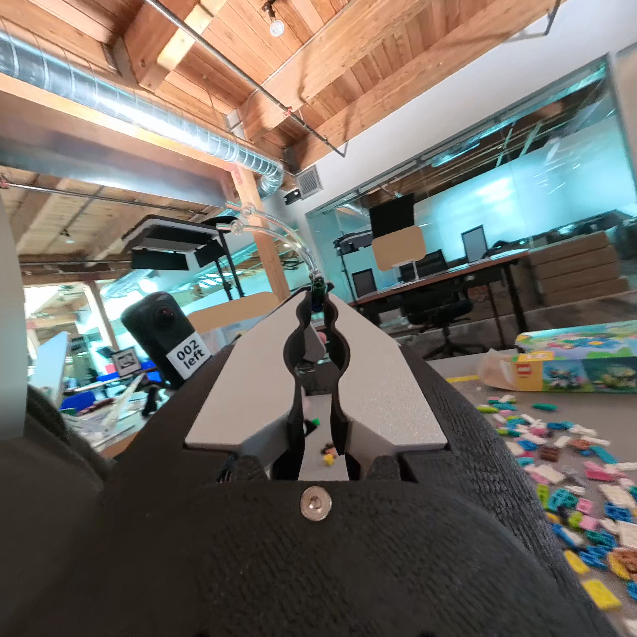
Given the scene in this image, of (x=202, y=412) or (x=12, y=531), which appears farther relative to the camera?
(x=12, y=531)

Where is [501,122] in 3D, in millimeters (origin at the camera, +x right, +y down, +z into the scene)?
(2192, -2343, 3202)

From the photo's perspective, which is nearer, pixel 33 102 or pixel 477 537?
pixel 477 537

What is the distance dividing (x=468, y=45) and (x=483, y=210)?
1.805 meters

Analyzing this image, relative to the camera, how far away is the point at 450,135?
11.045ft

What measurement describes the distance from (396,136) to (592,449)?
4.283m

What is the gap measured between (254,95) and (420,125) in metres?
2.097

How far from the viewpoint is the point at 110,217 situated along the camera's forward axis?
4.669 m

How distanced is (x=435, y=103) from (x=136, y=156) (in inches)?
136.59

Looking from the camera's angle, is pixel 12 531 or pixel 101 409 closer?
pixel 12 531

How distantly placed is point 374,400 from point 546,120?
4485 millimetres

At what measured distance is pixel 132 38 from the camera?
2.083m

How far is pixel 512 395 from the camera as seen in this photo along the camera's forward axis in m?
0.485

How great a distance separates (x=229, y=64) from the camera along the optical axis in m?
2.050

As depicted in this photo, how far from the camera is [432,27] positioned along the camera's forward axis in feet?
9.596

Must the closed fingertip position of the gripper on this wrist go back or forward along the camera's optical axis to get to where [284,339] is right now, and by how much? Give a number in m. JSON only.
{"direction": "back", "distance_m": 0.055}

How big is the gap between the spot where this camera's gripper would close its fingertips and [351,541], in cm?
12.0

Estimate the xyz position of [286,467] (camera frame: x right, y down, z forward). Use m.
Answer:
(-0.037, 0.172, 0.308)

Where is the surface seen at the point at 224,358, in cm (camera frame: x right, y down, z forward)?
(-3.2, 1.4, 9.0)

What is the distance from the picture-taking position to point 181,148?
275.1 cm

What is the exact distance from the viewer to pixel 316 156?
414.3cm

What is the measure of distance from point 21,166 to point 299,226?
332.2 cm

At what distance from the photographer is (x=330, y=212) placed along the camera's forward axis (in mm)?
4655

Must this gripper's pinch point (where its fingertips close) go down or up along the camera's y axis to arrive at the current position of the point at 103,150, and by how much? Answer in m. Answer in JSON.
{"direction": "up", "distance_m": 1.353}

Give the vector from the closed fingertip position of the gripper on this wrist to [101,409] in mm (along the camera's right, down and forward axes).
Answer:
(-1162, 500, 1280)

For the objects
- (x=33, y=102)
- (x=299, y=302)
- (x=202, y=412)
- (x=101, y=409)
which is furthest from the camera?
(x=33, y=102)

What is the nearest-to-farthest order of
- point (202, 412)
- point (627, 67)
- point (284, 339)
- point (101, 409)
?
point (202, 412) → point (284, 339) → point (101, 409) → point (627, 67)
